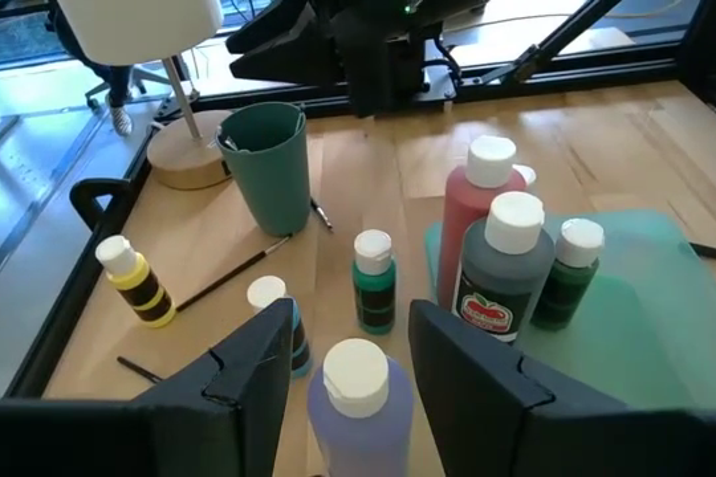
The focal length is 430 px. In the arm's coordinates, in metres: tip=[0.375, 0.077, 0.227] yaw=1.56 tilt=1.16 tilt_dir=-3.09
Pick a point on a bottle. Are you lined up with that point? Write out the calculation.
Bottle: at (356, 396)
Where the gripper would land if lowered straight down: (370, 461)
Error right in the image ≈ -0.002 m
Error up in the image ≈ 0.014 m
Image right, in the arm's axes = (cos(yaw), sin(yaw)) = (cos(1.56), sin(1.56)) = (0.011, 1.000)
Image up, in the arm's axes = (-sin(yaw), cos(yaw)) = (-1.000, 0.011)
Move = error right * image right + error up * image up = -0.002 * (0.011, 1.000) + 0.014 * (-1.000, 0.011) = (-0.014, -0.002) m
New position = tip + move = (0.375, 0.077) + (-0.014, -0.002) = (0.361, 0.075) m
Distance to move = sqrt((-0.014)^2 + (-0.002)^2) = 0.014 m
Lined up (within 0.02 m)? 0.014 < 0.02, so yes
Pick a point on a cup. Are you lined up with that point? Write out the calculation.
Cup: at (268, 167)
Where the gripper would land if lowered straight down: (370, 461)
Error right in the image ≈ -0.066 m
Error up in the image ≈ 0.259 m
Image right, in the arm's axes = (cos(yaw), sin(yaw)) = (cos(1.56), sin(1.56)) = (0.011, 1.000)
Image up, in the arm's axes = (-sin(yaw), cos(yaw)) = (-1.000, 0.011)
Move = error right * image right + error up * image up = -0.066 * (0.011, 1.000) + 0.259 * (-1.000, 0.011) = (-0.260, -0.063) m
New position = tip + move = (0.375, 0.077) + (-0.260, -0.063) = (0.115, 0.014) m
Distance to move = sqrt((-0.260)^2 + (-0.063)^2) = 0.268 m
Lined up (within 0.02 m)? 0.268 >= 0.02, so no
